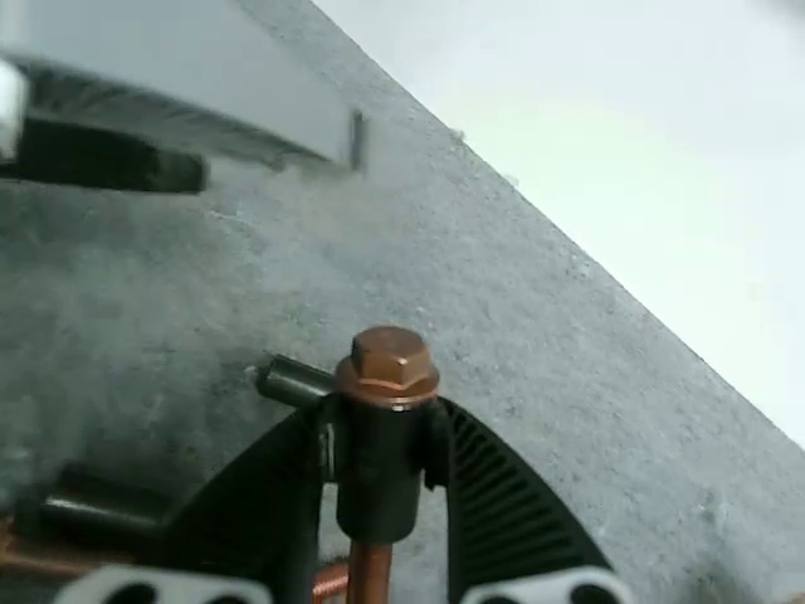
Prompt: Tell me the distance from the viewpoint to the copper bolt at (x=390, y=371). Answer in a sentence.
Response: It's about 11.3 cm away.

Prompt: Before I do anything, I need to know how wide the copper bolt at (x=390, y=371) is. Tell me briefly.
Response: 2.1 cm wide.

